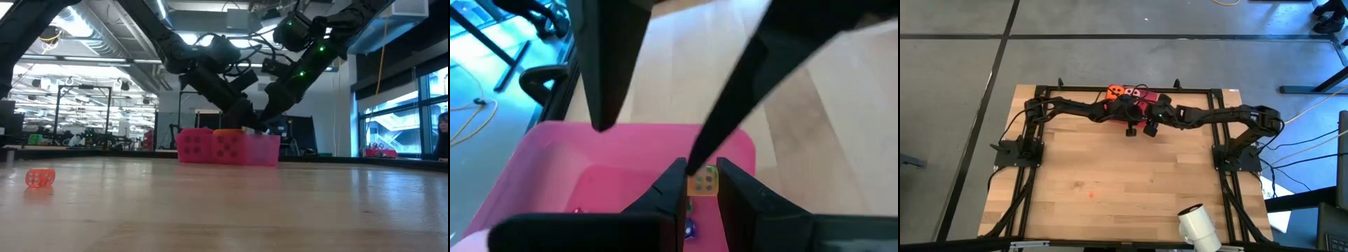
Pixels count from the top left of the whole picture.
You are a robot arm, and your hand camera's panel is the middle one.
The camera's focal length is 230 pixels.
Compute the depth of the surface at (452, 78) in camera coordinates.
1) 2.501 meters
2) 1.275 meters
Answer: 1)
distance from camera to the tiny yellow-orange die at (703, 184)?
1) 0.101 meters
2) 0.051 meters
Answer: 1)
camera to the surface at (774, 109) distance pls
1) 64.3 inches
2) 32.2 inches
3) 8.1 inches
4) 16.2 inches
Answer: 3)
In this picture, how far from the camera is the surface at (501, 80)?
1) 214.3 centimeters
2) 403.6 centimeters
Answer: 1)
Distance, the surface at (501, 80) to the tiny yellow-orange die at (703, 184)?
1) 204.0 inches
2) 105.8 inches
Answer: 2)
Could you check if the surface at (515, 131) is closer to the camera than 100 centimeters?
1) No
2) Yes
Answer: 1)
